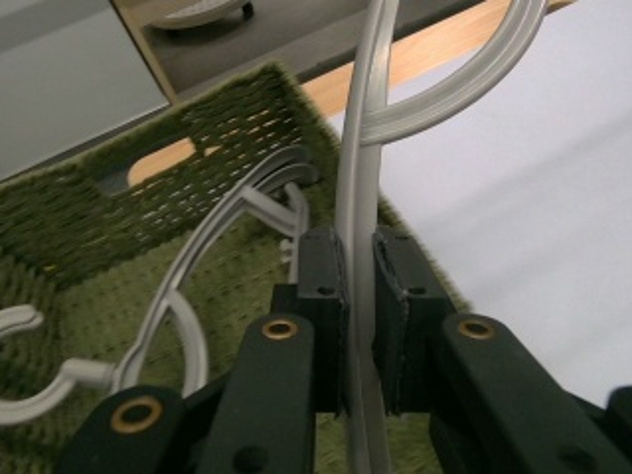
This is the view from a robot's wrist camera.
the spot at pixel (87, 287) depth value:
0.368 m.
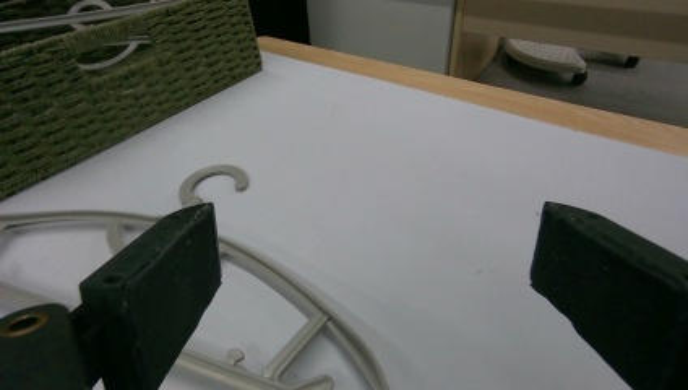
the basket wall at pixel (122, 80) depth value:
0.396 m.
